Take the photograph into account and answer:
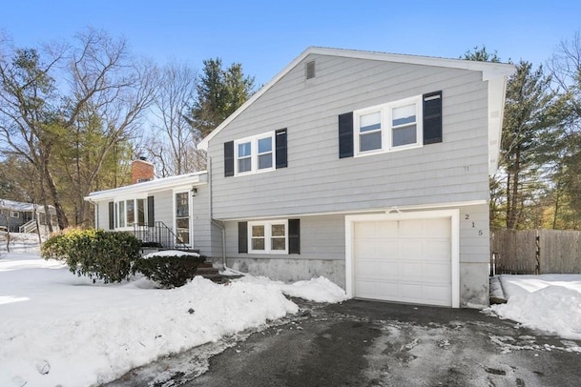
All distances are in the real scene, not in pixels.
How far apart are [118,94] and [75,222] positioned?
973 cm

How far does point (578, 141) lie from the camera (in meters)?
18.7

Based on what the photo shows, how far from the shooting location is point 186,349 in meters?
5.39

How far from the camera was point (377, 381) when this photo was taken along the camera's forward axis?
4342mm

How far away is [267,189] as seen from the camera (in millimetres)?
11167

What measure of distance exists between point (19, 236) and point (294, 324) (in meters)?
30.6

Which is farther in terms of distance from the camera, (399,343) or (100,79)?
(100,79)

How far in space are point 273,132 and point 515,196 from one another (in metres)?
16.8

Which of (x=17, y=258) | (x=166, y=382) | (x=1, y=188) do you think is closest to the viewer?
(x=166, y=382)

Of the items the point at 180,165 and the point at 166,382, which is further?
the point at 180,165

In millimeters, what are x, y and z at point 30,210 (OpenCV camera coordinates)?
(-25730, 1652, 35124)

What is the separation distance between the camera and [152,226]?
14494 mm

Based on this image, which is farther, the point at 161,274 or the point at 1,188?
the point at 1,188

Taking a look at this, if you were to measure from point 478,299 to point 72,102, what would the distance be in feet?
83.6

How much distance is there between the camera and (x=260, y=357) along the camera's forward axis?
5152 mm

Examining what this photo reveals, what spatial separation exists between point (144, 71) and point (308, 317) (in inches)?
937

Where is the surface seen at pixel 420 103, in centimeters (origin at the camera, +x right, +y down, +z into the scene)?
(308, -214, 854)

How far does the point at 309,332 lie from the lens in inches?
256

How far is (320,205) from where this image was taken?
9.96m

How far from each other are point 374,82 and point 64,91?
73.5ft

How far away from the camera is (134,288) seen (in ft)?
29.1

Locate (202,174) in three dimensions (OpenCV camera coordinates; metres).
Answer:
(-3.15, -0.67, 12.83)

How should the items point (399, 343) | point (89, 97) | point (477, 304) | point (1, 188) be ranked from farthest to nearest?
point (1, 188)
point (89, 97)
point (477, 304)
point (399, 343)
